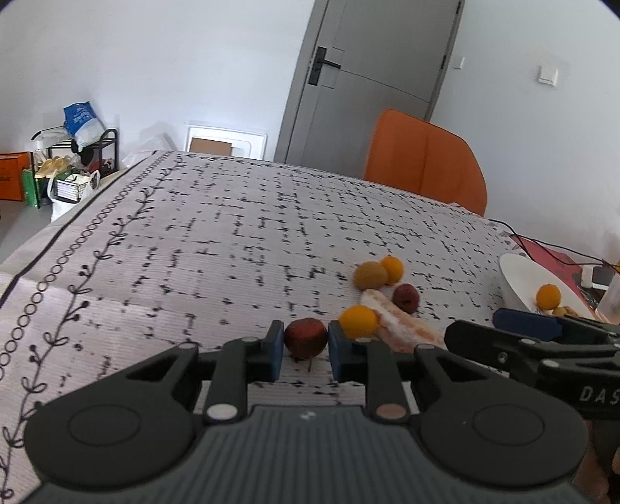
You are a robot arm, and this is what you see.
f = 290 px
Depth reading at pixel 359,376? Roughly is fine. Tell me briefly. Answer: Along the camera's viewing axis, pixel 359,376 is 10 cm out.
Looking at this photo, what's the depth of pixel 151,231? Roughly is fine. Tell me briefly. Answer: The distance between the lens and pixel 151,231 is 23 cm.
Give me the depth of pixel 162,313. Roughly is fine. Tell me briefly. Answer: Pixel 162,313 has a depth from the camera of 16 cm.
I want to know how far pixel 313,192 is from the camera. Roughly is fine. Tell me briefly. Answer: The z-distance from the camera to pixel 313,192 is 39 cm.
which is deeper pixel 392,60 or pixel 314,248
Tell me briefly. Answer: Of pixel 392,60 and pixel 314,248, the one farther from the camera is pixel 392,60.
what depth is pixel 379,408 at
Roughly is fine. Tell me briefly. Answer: The distance between the lens and pixel 379,408 is 6 cm.
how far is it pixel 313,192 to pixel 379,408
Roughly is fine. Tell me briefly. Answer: Going straight from pixel 313,192 to pixel 379,408 covers 35 cm.
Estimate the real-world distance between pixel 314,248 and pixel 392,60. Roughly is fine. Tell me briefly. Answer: Measured in 3D, the distance from pixel 314,248 to pixel 392,60 is 165 cm.
